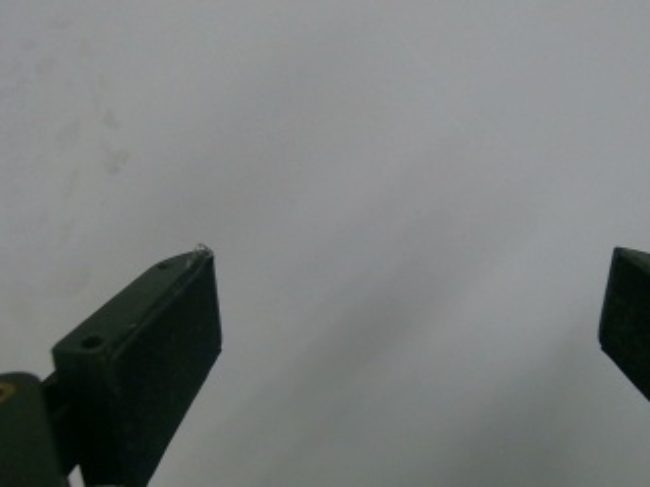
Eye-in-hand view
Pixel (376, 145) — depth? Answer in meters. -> 0.182 m
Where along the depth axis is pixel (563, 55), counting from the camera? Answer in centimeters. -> 17.9 cm
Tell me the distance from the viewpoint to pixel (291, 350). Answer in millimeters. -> 164 mm
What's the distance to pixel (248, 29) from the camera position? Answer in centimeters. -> 21.2 cm
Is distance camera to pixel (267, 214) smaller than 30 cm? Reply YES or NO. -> YES
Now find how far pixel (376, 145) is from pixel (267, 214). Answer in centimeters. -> 5.3 cm
